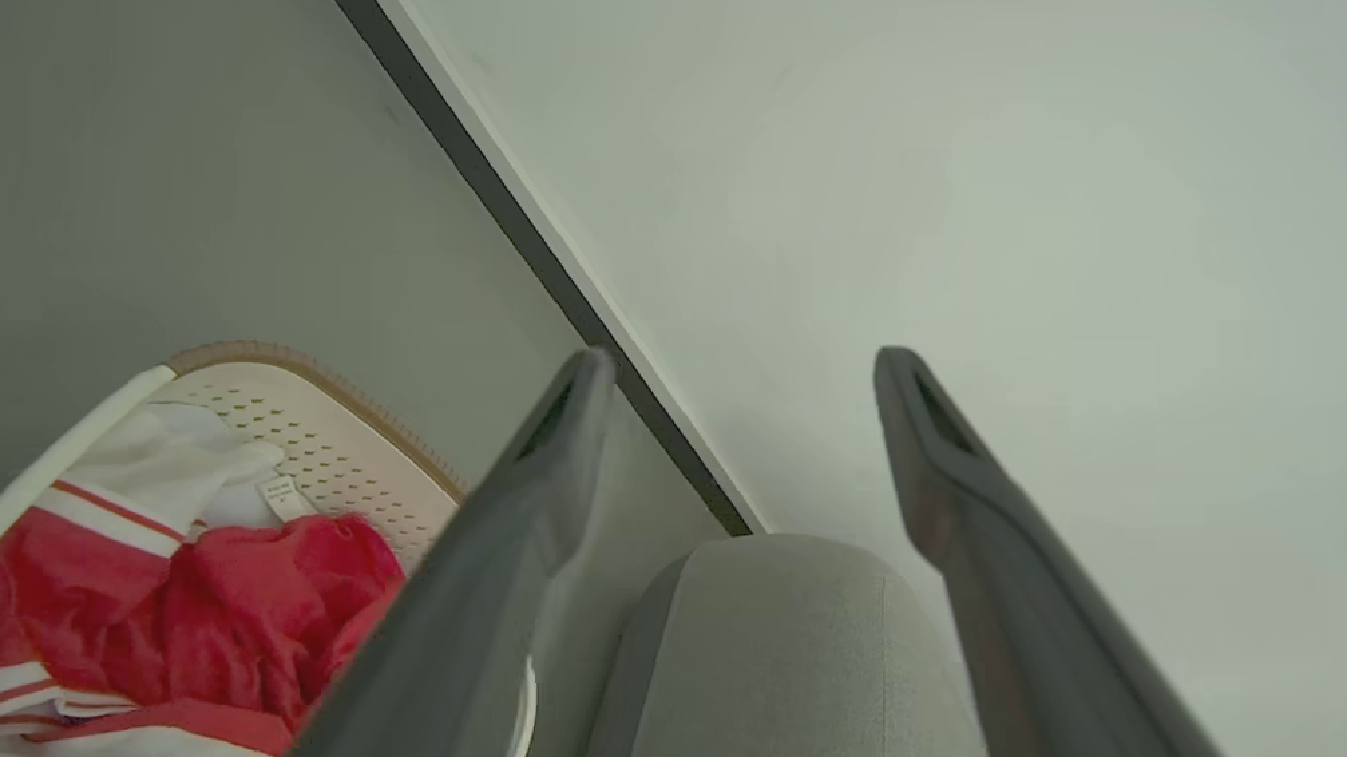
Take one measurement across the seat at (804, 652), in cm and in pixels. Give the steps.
Real size: about 33.7 cm
Edge pixels: (619, 652), (942, 652)
Apparent size = 942 - 619 = 323 px
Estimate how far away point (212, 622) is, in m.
0.344
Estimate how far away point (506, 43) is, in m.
0.632
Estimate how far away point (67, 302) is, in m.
0.390
